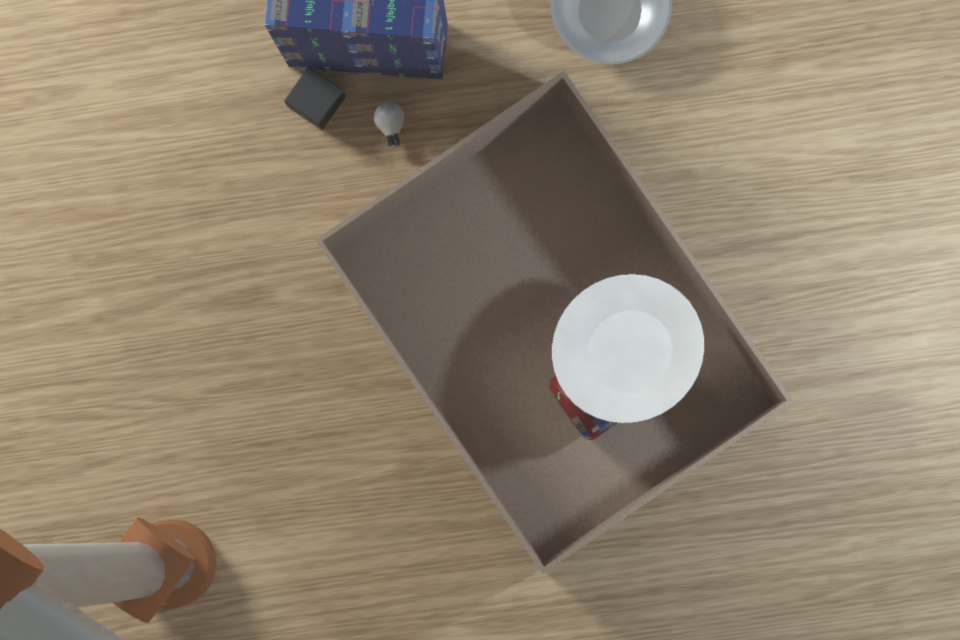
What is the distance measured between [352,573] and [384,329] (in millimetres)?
255

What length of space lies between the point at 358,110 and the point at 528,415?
1.202 ft

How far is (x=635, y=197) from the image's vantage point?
7.723 feet

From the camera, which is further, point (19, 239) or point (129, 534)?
point (19, 239)

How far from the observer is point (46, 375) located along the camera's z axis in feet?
7.86

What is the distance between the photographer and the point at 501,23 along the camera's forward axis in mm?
2410

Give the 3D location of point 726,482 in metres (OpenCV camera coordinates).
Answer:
(0.255, 0.168, 2.371)

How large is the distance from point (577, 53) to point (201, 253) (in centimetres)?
44.4

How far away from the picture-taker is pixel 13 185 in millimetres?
2409

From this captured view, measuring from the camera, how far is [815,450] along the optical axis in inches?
93.37

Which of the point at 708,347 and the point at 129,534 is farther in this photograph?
the point at 708,347

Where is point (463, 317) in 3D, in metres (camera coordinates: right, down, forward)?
(-0.017, -0.003, 2.386)

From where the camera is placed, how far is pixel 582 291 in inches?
91.15

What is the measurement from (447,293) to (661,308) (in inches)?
9.22

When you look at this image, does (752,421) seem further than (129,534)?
Yes

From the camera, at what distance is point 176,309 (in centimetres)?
239.6

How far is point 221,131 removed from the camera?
2.41 metres
